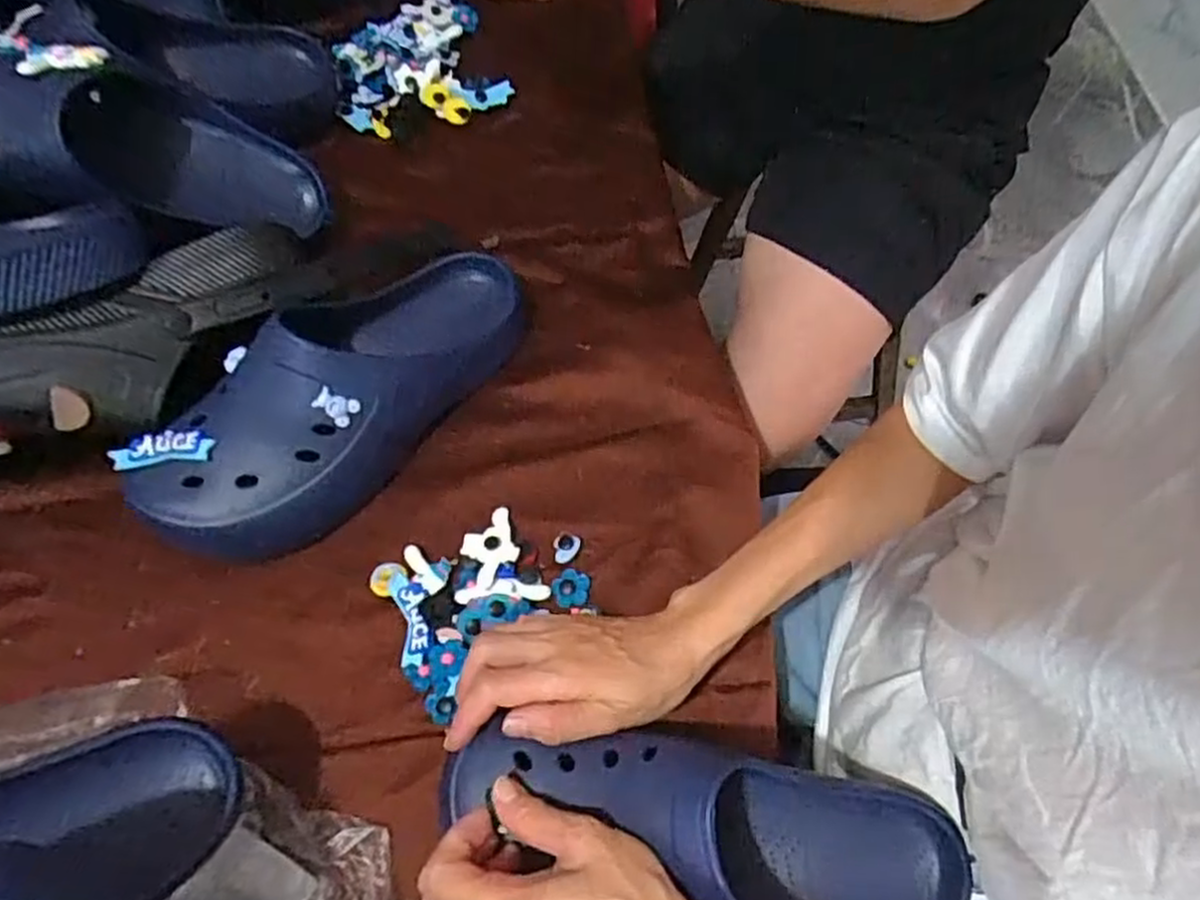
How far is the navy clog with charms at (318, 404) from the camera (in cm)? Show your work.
Edges: (164, 537), (497, 256)
Physical size ≈ 30.0 cm
Apparent size = √((497 − 164)² + (537 − 256)²) = 436 px
Focal length ≈ 740 px
Depth = focal length × physical size / apparent size = 740 × 30.0 / 436 = 50.9 cm
